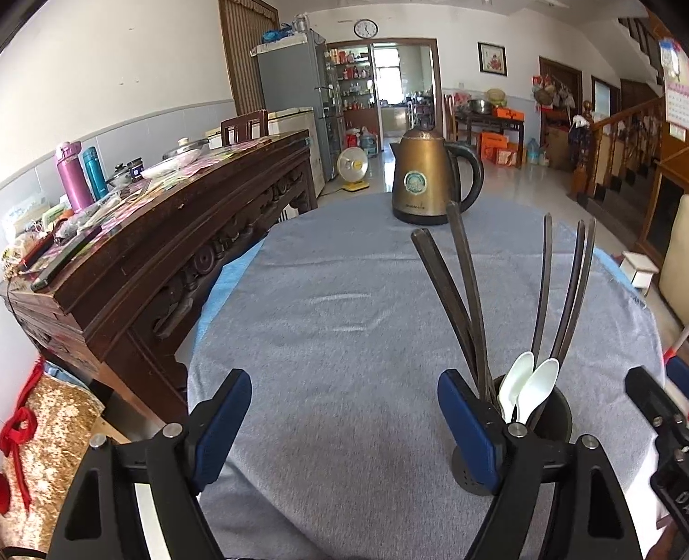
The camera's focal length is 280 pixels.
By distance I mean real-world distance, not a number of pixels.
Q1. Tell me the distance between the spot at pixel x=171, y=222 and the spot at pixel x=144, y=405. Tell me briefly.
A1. ~0.29 m

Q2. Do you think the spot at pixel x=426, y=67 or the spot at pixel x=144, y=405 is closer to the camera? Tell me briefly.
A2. the spot at pixel x=144, y=405

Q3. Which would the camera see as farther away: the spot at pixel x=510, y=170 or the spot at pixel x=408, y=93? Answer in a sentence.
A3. It's the spot at pixel x=408, y=93.

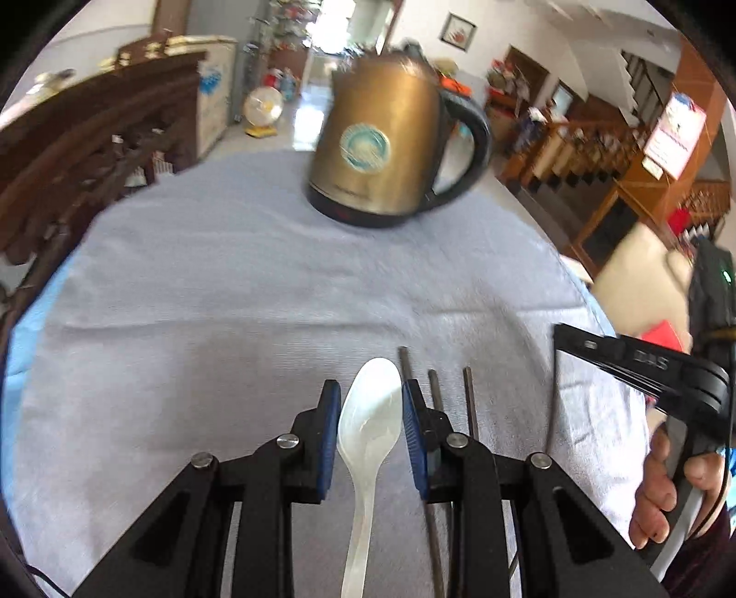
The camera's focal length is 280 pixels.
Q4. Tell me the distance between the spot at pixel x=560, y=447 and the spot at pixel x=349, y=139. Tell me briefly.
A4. ~0.40 m

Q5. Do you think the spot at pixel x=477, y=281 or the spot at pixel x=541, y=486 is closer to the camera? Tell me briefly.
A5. the spot at pixel x=541, y=486

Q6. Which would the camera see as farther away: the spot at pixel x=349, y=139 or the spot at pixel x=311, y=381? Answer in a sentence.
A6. It's the spot at pixel x=349, y=139.

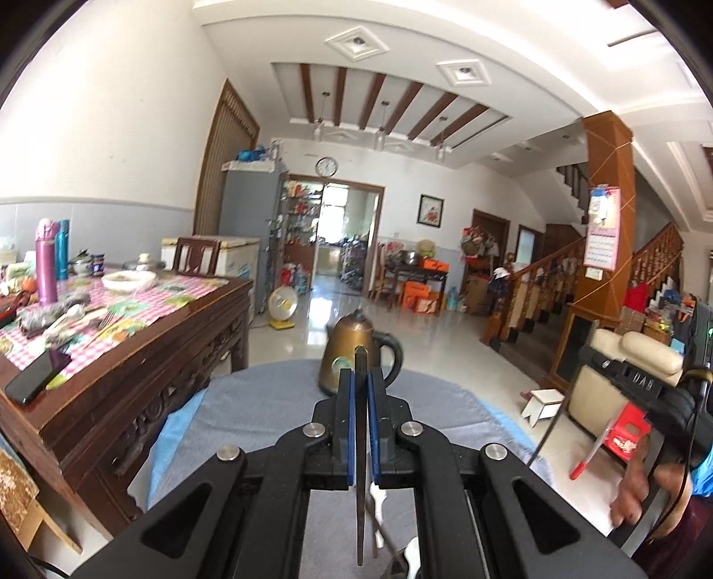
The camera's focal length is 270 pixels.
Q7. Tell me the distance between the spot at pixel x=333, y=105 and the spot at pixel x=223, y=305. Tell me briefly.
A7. ~3.43 m

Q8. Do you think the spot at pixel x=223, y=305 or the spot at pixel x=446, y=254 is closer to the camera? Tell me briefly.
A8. the spot at pixel x=223, y=305

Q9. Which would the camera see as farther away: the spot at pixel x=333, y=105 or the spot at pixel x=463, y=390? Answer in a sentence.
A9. It's the spot at pixel x=333, y=105.

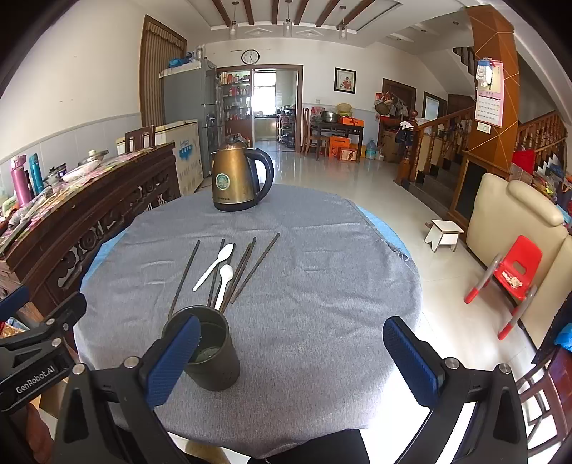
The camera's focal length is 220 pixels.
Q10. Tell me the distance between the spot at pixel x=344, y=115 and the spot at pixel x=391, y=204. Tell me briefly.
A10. ~2.68 m

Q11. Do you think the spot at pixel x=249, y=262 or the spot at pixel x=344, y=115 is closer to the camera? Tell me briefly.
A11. the spot at pixel x=249, y=262

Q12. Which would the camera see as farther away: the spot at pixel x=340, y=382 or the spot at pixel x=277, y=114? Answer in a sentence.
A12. It's the spot at pixel x=277, y=114.

